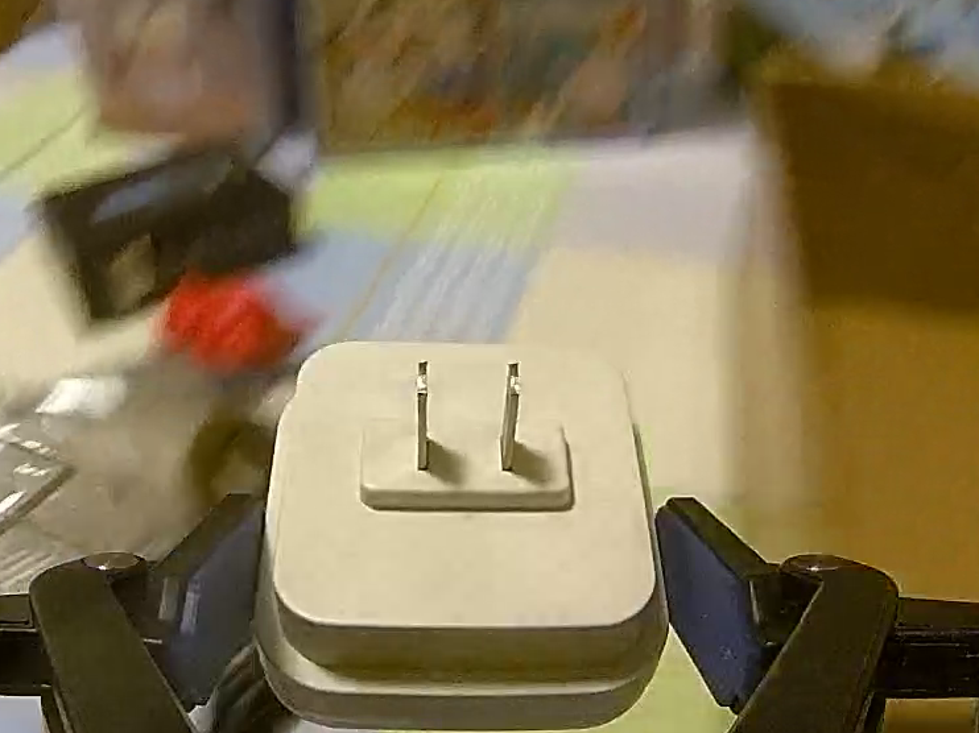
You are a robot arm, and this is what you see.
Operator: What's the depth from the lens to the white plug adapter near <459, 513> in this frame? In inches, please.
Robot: 4.9 in
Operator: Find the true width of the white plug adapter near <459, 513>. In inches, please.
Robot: 1.9 in
